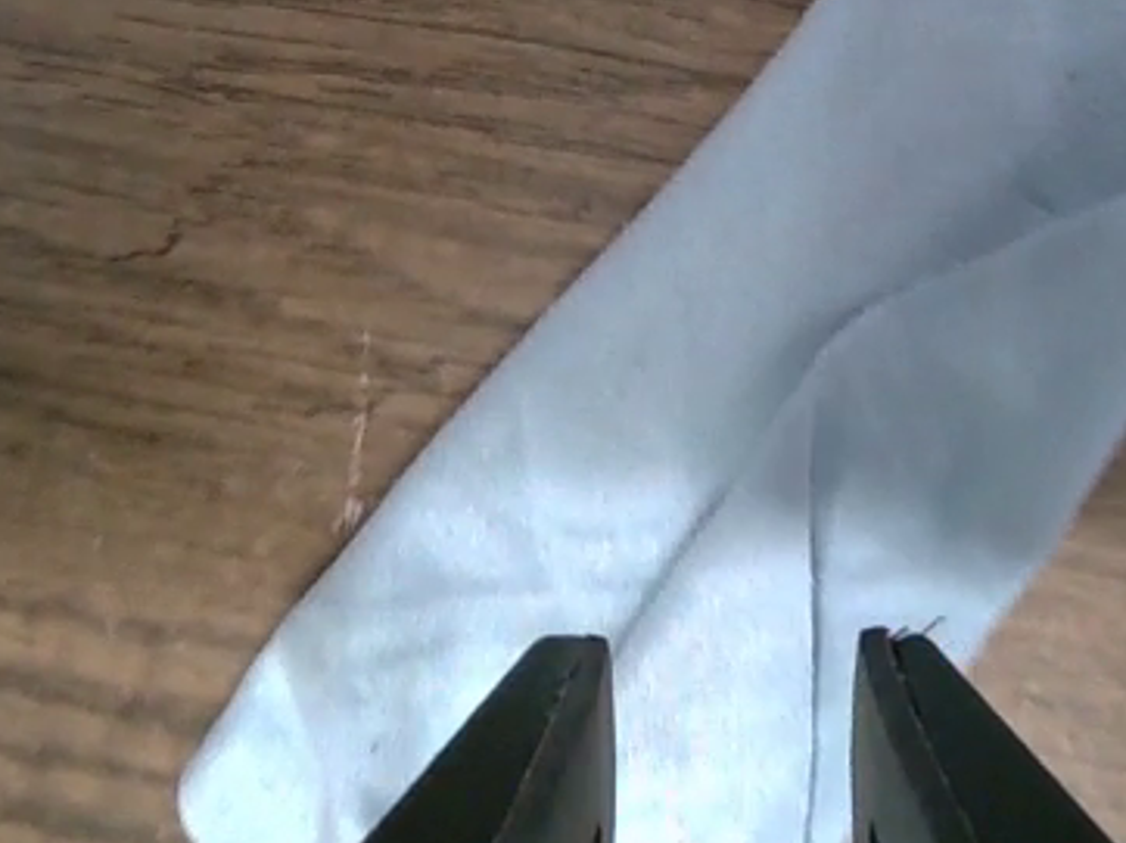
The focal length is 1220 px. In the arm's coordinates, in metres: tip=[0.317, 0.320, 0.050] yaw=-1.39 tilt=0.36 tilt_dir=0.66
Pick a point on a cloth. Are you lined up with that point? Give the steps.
Cloth: pixel (835, 393)
Where the gripper would land: (779, 566)
Gap right in the image ≈ 0.005 m
Gap up in the image ≈ 0.018 m
Image right, in the arm's axes = (cos(yaw), sin(yaw)) = (cos(-1.39), sin(-1.39)) = (0.180, -0.984)
Image up, in the arm's axes = (-sin(yaw), cos(yaw)) = (0.984, 0.180)
Move = gap right × image right + gap up × image up = 0.005 × (0.180, -0.984) + 0.018 × (0.984, 0.180) = (0.019, -0.002) m
New position = tip + move = (0.317, 0.320) + (0.019, -0.002) = (0.336, 0.318) m
Length of the move = √(0.019² + (-0.002)²) = 0.019 m
Lined up (within 0.02 m)? 0.019 < 0.02, so yes
